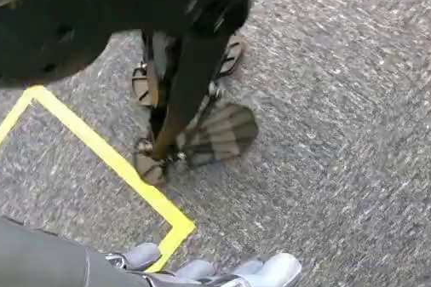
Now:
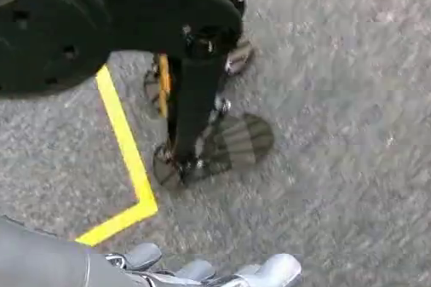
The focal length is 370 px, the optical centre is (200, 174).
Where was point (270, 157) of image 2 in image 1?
[253, 147]
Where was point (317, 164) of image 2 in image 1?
[299, 156]
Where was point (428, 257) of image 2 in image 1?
[405, 245]
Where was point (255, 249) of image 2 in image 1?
[238, 241]
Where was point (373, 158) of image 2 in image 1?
[353, 150]
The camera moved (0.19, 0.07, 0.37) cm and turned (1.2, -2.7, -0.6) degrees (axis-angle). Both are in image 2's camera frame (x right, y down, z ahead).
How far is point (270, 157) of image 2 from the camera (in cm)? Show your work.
Match in image 1: (253, 147)
Lens distortion: small
With the camera's turn undone = (253, 147) rotated by (-1.2, 2.7, 0.6) degrees = (271, 155)
Shift in y = 155 − 157 = -2 px, too small to triangulate
Estimated depth ≈ 72.6 cm
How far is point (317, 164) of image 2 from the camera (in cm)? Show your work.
Match in image 1: (299, 156)
Lens distortion: small
With the camera's turn undone = (299, 156) rotated by (-1.2, 2.7, 0.6) degrees = (318, 165)
Shift in x = 318 − 317 = 1 px, too small to triangulate
Estimated depth ≈ 68.9 cm
